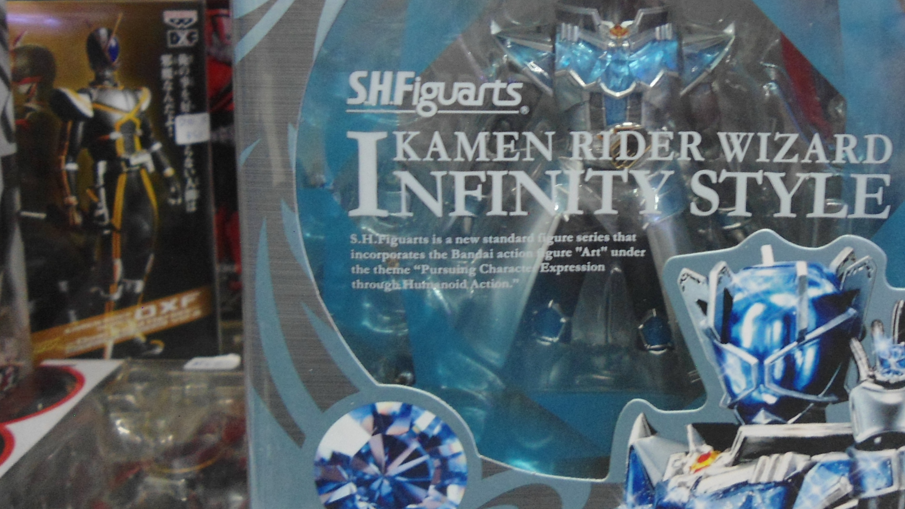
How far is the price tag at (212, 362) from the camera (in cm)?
44.7
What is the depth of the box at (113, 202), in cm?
51.7
